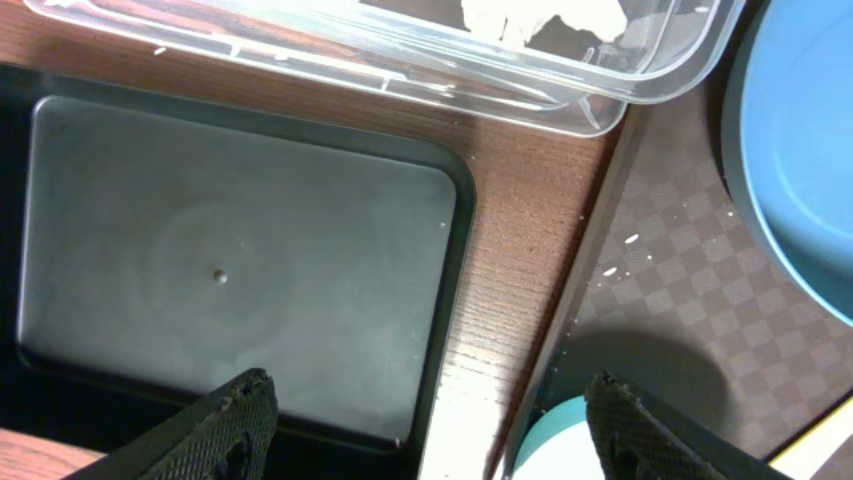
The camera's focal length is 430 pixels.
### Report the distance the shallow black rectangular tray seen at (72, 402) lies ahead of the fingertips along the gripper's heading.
11.4 cm

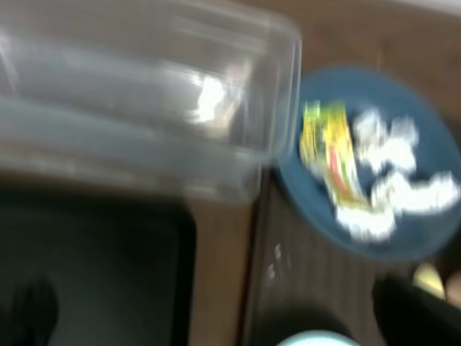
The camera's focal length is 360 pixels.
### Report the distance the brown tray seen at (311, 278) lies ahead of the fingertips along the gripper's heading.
18.1 cm

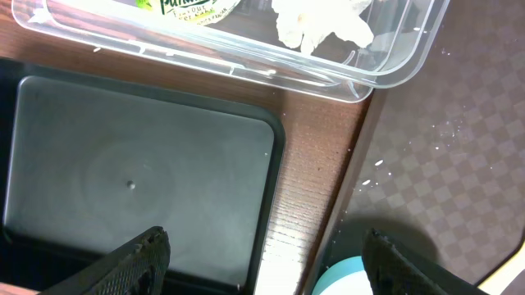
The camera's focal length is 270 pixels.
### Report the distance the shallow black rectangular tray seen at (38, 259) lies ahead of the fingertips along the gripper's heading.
11.1 cm

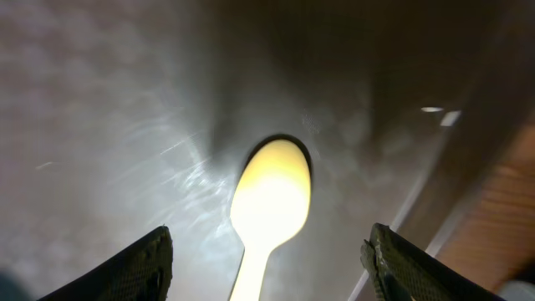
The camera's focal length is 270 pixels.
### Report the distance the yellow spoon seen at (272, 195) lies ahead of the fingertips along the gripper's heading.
2.6 cm

